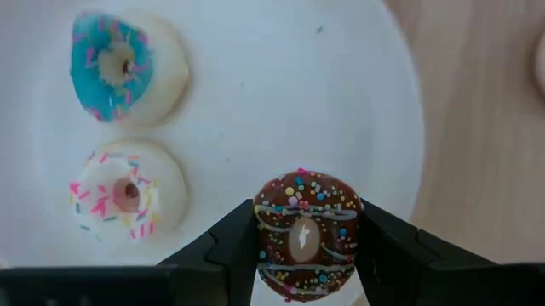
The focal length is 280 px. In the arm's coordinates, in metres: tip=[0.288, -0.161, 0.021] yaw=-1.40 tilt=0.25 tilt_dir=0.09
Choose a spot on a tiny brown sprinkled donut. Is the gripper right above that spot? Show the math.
Tiny brown sprinkled donut: at (304, 228)
Where the gripper would land: (300, 203)
Offset right in the image ≈ -0.001 m
Offset up in the image ≈ -0.001 m
Image right, in the arm's axes = (cos(yaw), sin(yaw)) = (cos(-1.40), sin(-1.40)) = (0.170, -0.985)
Image up, in the arm's axes = (-sin(yaw), cos(yaw)) = (0.985, 0.170)
Move = offset right × image right + offset up × image up = -0.001 × (0.170, -0.985) + (-0.001) × (0.985, 0.170) = (-0.001, 0.001) m
New position = tip + move = (0.288, -0.161) + (-0.001, 0.001) = (0.287, -0.160) m
Distance to move = √((-0.001)² + 0.001²) = 0.001 m
Lined up (within 0.02 m)? 0.001 < 0.02, so yes
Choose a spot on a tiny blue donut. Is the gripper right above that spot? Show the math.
Tiny blue donut: at (119, 68)
Where the gripper would land: (300, 203)
Offset right in the image ≈ -0.076 m
Offset up in the image ≈ 0.056 m
Image right, in the arm's axes = (cos(yaw), sin(yaw)) = (cos(-1.40), sin(-1.40)) = (0.170, -0.985)
Image up, in the arm's axes = (-sin(yaw), cos(yaw)) = (0.985, 0.170)
Move = offset right × image right + offset up × image up = -0.076 × (0.170, -0.985) + 0.056 × (0.985, 0.170) = (0.042, 0.084) m
New position = tip + move = (0.288, -0.161) + (0.042, 0.084) = (0.330, -0.077) m
Distance to move = √(0.042² + 0.084²) = 0.094 m
Lined up (within 0.02 m)? 0.094 ≥ 0.02, so no
